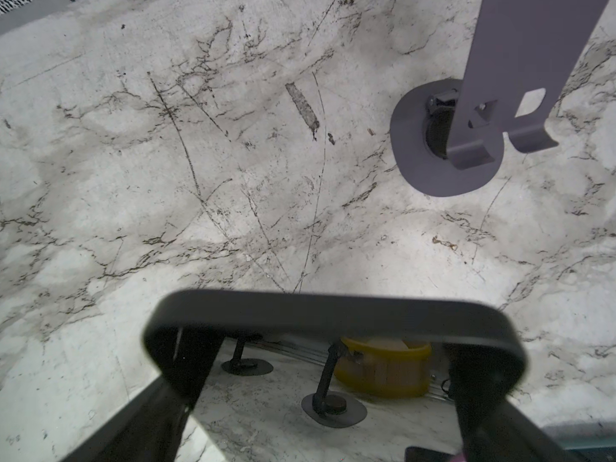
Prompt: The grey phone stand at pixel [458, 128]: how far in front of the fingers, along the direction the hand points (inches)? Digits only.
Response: 3.7

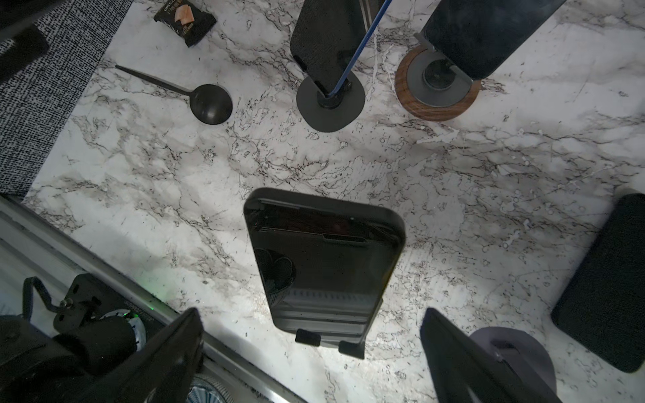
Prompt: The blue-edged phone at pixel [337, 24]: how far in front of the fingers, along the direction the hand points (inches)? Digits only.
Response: 6.7

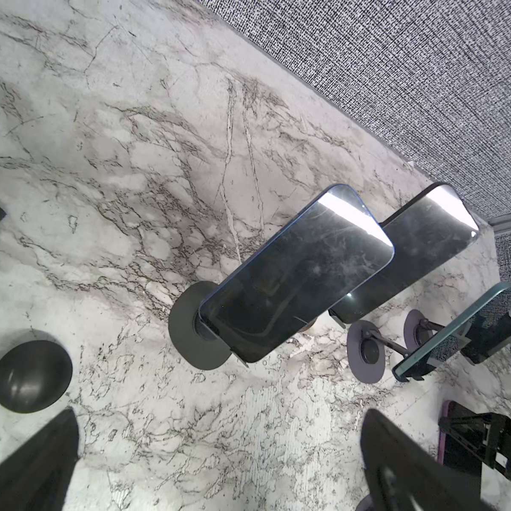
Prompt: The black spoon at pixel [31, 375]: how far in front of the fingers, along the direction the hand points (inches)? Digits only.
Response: 3.4

